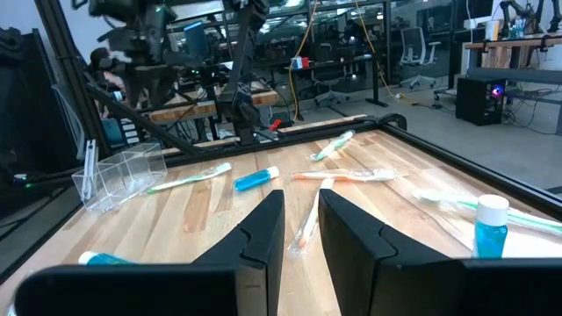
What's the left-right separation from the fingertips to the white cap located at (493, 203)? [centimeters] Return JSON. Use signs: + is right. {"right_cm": 17.6}
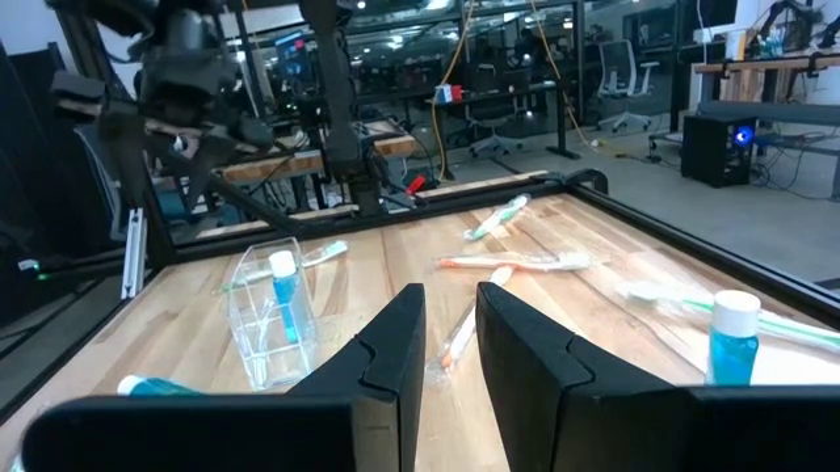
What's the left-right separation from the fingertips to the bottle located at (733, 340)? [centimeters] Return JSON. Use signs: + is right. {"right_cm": 17.2}
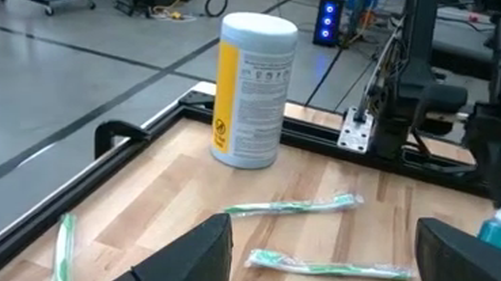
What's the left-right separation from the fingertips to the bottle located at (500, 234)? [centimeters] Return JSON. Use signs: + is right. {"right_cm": 16.7}
